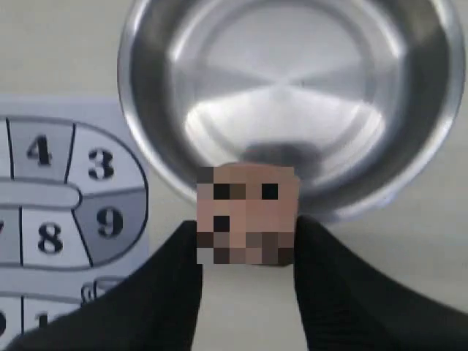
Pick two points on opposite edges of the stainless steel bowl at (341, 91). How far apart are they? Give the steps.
Physical size: about 17.5 cm
Edge pixels: (123, 110), (457, 110)
Apparent size = 457 - 123 = 334 px
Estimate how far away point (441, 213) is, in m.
0.224
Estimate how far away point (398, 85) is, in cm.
21.8
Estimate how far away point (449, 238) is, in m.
0.224
